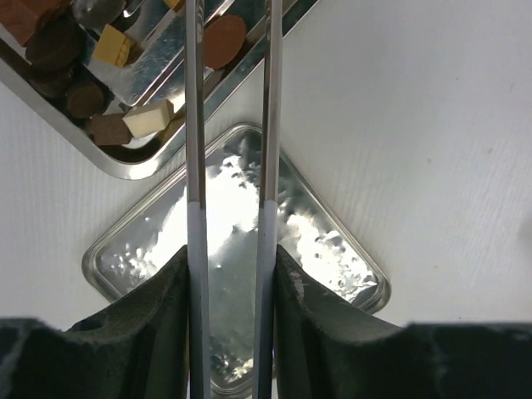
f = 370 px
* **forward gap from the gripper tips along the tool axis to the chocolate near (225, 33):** 15.0 cm
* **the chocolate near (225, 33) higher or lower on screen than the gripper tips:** higher
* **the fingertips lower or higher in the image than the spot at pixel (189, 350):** higher
